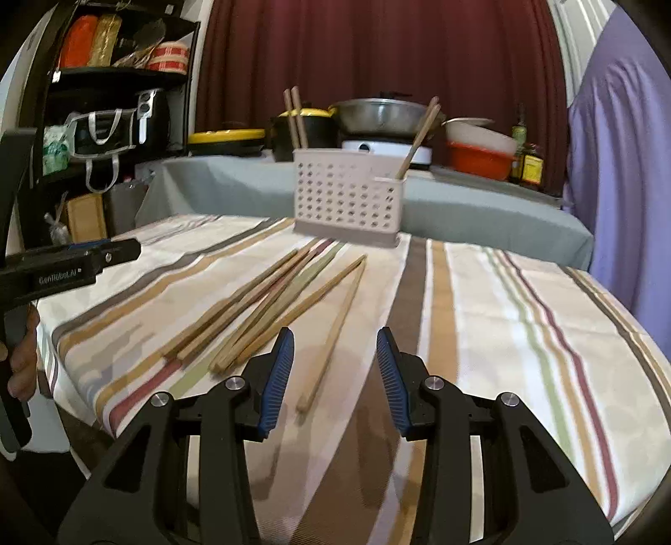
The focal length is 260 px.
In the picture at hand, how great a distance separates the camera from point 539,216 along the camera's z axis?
0.425m

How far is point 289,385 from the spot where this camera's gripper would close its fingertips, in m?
0.052

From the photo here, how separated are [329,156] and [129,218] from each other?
912 millimetres

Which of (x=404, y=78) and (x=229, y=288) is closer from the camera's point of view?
(x=229, y=288)

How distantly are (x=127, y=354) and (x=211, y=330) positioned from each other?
8.0 cm

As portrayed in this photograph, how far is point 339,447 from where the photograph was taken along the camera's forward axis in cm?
11.2

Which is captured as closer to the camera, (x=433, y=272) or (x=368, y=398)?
(x=368, y=398)

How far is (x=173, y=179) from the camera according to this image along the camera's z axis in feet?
2.420

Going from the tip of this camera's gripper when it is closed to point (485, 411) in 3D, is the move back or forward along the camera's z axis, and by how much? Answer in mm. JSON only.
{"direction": "back", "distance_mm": 63}

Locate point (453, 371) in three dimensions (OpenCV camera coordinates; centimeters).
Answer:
(8.4, 7.2, 16.2)

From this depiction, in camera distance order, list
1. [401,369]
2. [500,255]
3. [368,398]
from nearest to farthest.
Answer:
[401,369] → [368,398] → [500,255]

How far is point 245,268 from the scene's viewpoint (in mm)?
307

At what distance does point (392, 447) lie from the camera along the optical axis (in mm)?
112

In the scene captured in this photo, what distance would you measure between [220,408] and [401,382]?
0.060 m

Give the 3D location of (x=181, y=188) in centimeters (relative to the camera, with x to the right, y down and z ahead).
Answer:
(-52.5, -28.3, 73.7)

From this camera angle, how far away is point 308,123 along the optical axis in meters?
0.661

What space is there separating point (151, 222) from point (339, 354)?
0.937 meters

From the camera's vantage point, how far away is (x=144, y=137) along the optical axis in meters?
0.733

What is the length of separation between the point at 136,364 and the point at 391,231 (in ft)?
1.218

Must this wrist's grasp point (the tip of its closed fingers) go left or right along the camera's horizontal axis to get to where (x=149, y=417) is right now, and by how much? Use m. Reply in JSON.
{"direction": "left", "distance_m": 0.057}

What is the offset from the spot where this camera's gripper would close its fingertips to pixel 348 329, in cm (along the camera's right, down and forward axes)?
(0.9, 1.1, 7.8)

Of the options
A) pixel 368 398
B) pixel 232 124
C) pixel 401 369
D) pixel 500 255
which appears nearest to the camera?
pixel 401 369

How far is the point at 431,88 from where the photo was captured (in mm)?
799

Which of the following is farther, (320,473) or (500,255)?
(500,255)

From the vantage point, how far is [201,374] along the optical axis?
0.490 feet

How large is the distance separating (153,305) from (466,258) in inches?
16.88

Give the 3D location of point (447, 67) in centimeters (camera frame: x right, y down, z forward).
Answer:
(45.2, -82.3, 73.1)
